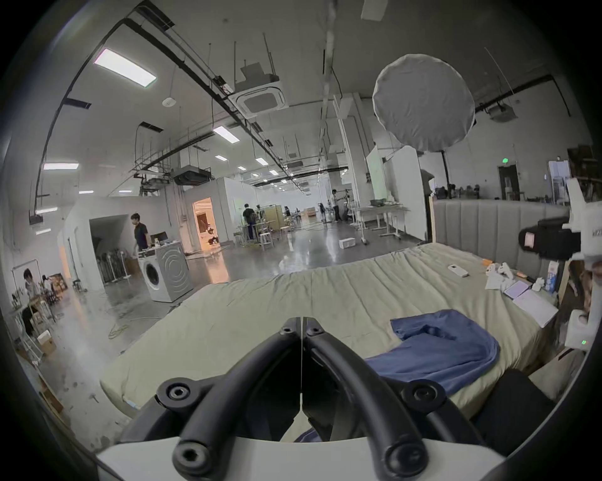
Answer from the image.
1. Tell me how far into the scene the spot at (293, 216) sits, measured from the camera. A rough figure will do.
It's about 24 feet away.
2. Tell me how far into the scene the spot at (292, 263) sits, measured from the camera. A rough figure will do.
It's about 11 feet away.
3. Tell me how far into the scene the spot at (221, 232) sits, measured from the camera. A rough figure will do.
It's about 23 feet away.
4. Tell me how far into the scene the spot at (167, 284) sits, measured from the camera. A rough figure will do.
It's about 7 feet away.
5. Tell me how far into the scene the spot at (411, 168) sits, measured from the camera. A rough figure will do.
It's about 9 feet away.
